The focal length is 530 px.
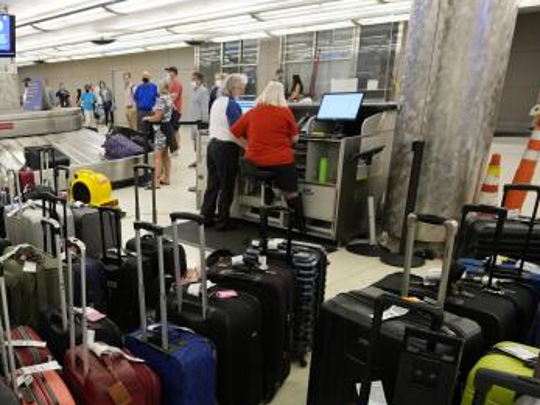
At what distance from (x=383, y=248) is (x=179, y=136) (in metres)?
10.4

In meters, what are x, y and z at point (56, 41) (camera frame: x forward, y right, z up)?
(16.61, -6.77, 5.06)

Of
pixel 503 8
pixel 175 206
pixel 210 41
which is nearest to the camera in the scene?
pixel 503 8

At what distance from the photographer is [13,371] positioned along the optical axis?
1701 millimetres

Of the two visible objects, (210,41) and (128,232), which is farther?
(210,41)

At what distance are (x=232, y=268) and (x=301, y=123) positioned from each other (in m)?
4.46

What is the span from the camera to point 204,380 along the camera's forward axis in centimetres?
221

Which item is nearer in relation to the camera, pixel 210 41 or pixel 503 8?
pixel 503 8

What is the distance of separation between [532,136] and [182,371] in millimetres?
5875

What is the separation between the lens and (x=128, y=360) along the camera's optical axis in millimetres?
1980

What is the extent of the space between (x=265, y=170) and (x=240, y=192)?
107 centimetres

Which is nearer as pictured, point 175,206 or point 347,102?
point 347,102

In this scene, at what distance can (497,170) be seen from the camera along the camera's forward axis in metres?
6.68

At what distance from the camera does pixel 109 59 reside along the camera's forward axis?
79.5ft

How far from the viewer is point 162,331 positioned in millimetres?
2091

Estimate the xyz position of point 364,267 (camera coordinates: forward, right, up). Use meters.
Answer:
(5.04, 0.76, -0.60)

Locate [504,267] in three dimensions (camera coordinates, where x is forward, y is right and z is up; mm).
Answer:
(3085, 1116, -361)

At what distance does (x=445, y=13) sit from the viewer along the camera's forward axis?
538cm

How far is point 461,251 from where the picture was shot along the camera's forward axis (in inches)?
124

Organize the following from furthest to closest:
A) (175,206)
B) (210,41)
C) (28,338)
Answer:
1. (210,41)
2. (175,206)
3. (28,338)

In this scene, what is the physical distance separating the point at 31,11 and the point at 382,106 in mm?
8175

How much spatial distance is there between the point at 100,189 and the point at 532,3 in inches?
509

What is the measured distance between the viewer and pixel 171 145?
11.9 metres
